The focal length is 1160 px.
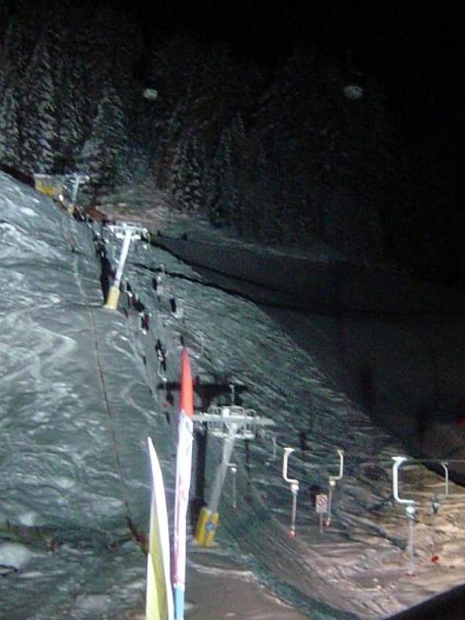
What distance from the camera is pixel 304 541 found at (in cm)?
2613

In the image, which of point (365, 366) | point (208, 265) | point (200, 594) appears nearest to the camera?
point (200, 594)

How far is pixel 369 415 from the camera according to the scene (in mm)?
34340

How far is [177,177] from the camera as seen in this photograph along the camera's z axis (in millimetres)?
53200

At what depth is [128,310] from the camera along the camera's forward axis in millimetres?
34219

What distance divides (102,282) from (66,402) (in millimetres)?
8660

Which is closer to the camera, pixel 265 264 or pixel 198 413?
pixel 198 413

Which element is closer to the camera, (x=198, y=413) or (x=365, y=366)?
(x=198, y=413)

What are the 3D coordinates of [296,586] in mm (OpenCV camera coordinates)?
(1293, 5602, 23158)

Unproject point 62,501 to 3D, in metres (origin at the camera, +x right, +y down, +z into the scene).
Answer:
(-3.57, 4.01, 24.24)

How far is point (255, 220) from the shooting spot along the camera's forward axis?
181ft

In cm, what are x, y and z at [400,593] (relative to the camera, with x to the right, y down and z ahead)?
(347, 585, 2356)

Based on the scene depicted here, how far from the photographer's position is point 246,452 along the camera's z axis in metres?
29.2

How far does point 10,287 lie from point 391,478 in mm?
12280

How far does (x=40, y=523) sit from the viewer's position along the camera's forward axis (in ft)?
76.8

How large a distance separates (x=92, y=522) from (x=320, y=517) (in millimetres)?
6187

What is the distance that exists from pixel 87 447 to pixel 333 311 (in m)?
21.0

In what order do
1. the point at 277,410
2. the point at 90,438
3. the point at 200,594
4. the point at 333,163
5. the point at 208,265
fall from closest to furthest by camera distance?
the point at 200,594
the point at 90,438
the point at 277,410
the point at 208,265
the point at 333,163

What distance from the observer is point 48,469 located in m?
25.3

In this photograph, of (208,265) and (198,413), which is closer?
(198,413)

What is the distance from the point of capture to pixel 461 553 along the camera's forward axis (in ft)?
83.7

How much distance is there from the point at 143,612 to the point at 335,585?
16.1ft

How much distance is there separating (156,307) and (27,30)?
54.1ft
